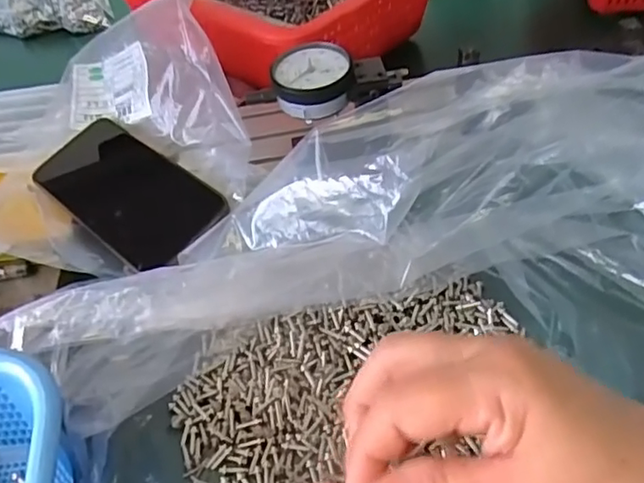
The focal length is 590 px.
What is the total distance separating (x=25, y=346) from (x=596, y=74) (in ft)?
1.145

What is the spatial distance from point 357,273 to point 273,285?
5.4cm

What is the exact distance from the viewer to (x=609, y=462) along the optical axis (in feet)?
0.612

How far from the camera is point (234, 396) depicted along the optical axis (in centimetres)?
33.6

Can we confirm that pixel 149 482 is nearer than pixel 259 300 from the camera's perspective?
Yes

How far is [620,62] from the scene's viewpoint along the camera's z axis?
339 millimetres

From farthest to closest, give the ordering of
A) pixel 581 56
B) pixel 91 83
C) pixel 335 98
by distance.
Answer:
pixel 91 83
pixel 335 98
pixel 581 56

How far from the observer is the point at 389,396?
21.6 cm

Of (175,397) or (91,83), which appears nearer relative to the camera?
(175,397)

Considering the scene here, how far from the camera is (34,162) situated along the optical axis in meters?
0.465

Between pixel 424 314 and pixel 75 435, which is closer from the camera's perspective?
pixel 75 435

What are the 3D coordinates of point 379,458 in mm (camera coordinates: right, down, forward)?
(20, 77, 212)

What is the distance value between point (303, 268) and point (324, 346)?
0.189ft

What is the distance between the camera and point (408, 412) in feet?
0.689

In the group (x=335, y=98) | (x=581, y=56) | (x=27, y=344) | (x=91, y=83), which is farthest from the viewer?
(x=91, y=83)

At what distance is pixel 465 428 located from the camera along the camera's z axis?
20.4 centimetres

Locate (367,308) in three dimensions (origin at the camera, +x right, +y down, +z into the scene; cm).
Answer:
(2.8, 4.1, 36.5)

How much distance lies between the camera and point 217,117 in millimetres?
440

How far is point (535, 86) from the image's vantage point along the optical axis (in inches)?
13.87

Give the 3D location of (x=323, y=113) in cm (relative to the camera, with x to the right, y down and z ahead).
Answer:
(0.1, -8.5, 39.2)

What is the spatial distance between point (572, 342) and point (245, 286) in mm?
195

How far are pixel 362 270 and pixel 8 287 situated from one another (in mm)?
237

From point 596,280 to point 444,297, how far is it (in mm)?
90
